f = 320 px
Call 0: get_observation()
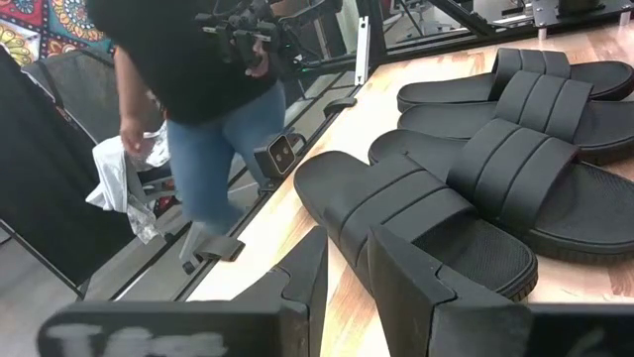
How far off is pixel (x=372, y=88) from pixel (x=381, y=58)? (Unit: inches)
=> 5.7 inches
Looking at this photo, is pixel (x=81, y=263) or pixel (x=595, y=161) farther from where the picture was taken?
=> pixel (x=81, y=263)
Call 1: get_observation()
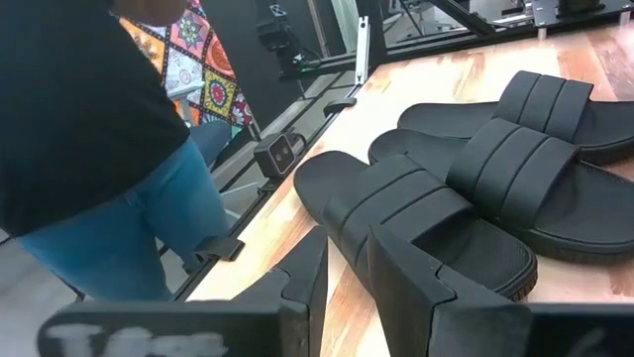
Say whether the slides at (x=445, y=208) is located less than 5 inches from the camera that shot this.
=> no
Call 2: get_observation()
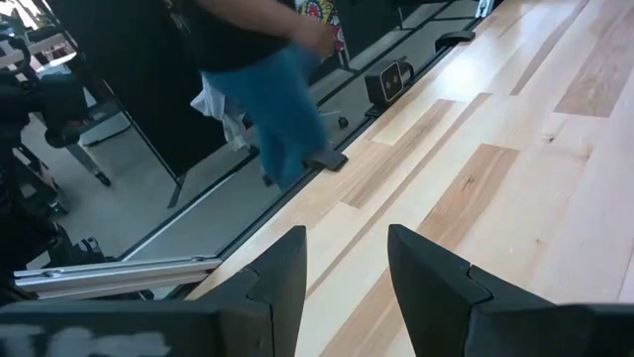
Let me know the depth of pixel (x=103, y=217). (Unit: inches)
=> 82.0 inches
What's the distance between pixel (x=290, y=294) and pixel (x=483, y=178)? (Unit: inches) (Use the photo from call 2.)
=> 11.2 inches
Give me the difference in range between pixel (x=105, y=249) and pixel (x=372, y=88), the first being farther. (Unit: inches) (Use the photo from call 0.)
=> 53.9 inches
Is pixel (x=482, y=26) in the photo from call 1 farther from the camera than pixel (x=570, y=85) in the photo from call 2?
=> yes
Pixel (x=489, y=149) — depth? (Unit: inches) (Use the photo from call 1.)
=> 9.8 inches
